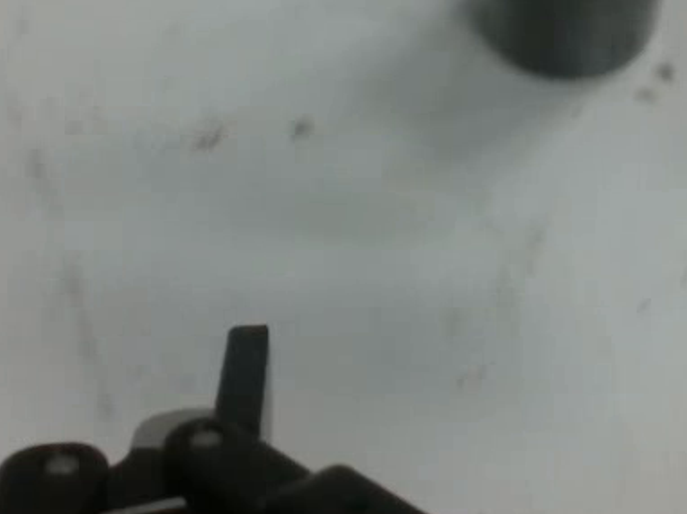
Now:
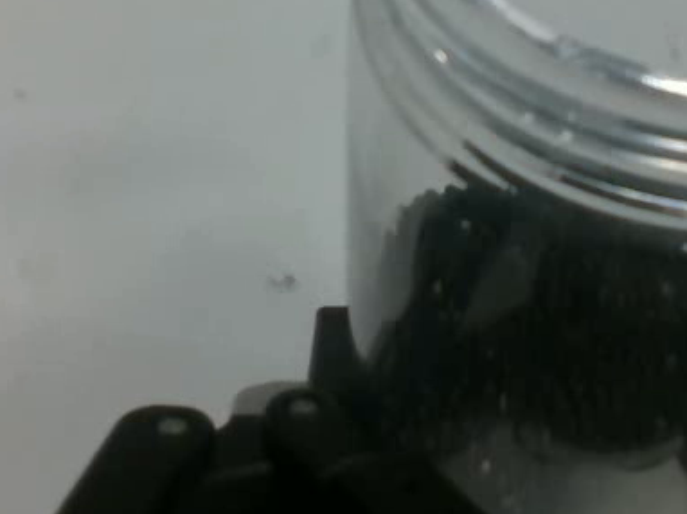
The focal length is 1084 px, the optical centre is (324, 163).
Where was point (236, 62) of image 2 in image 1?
out of view
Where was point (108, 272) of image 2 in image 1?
out of view
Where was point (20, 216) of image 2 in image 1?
out of view
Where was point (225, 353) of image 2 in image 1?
out of view
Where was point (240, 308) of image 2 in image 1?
out of view
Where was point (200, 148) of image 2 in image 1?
out of view
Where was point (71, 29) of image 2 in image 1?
out of view
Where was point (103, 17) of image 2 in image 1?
out of view
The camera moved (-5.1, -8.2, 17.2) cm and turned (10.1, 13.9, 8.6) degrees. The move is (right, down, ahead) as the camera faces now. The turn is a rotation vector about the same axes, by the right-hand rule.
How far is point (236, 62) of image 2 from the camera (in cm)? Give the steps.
Same point in image 1: out of view, so can't triangulate
Depth ≈ 35.1 cm
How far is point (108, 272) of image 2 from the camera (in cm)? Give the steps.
Same point in image 1: out of view, so can't triangulate
Depth ≈ 30.3 cm
